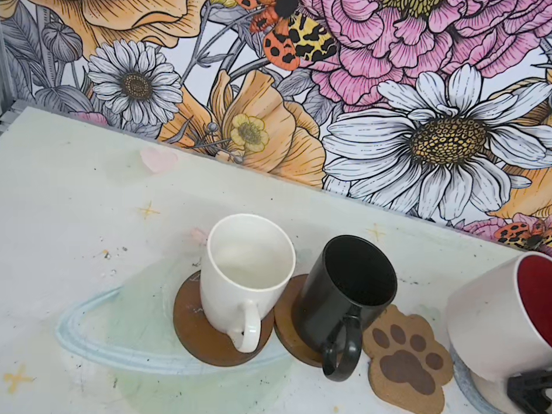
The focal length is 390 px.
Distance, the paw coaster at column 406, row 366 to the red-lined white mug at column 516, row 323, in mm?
About 189 mm apart.
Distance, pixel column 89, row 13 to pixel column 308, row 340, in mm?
About 455 mm apart.
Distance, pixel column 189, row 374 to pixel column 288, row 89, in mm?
About 360 mm apart.
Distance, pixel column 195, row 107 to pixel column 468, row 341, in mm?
About 446 mm apart.
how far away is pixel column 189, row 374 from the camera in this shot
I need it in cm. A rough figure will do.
Pixel column 189, row 374 sits about 38 cm away.
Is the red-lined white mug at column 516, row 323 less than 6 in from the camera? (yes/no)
No
